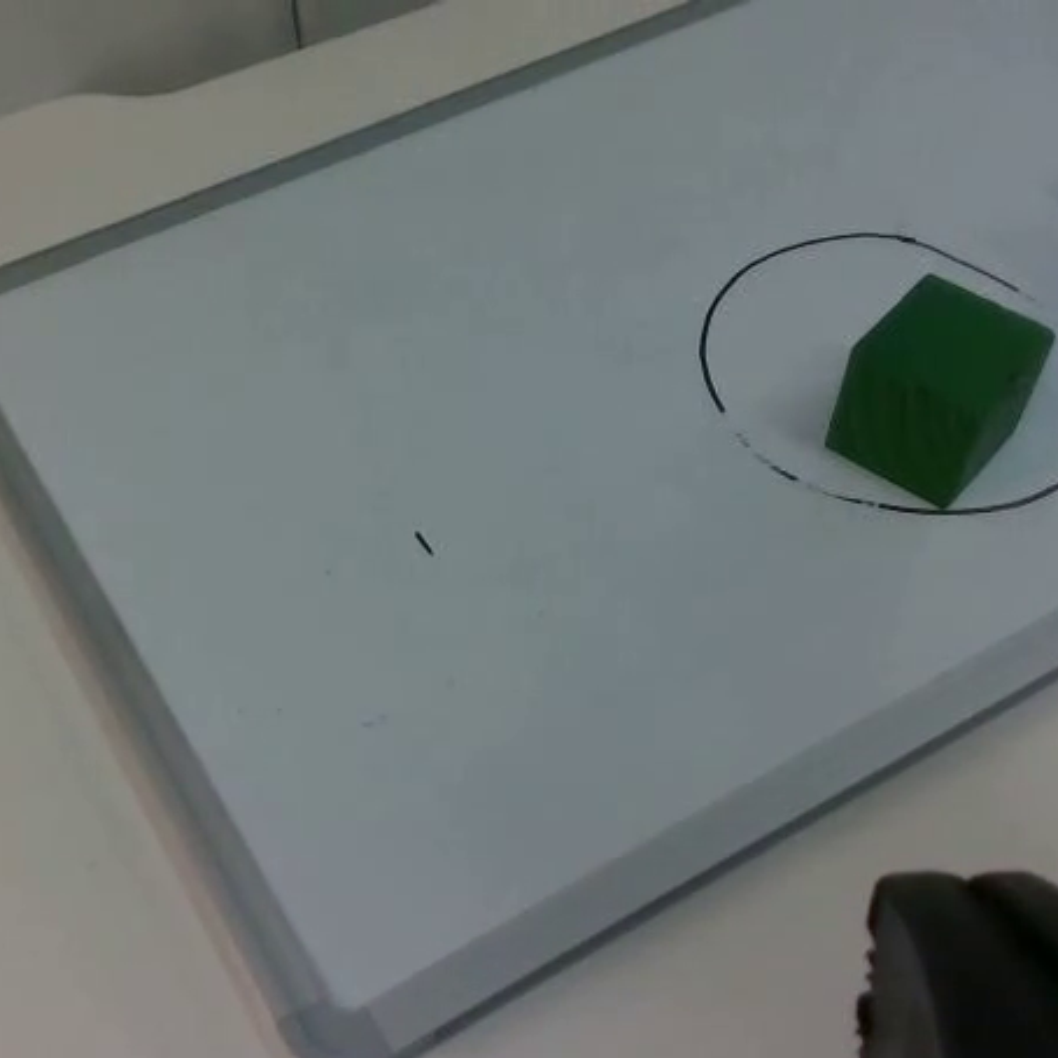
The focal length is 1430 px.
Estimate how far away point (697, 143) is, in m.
0.647
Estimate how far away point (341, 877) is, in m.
0.424
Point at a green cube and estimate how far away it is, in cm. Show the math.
Pixel: (933, 388)
Edge pixels: (888, 481), (980, 296)
Apparent size = sqrt((980 - 888)^2 + (481 - 296)^2) = 207 px
Actual size: about 6.9 cm
Distance = focal length * actual size / apparent size = 1430 * 6.9 / 207 = 47.7 cm
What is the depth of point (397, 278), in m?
0.599
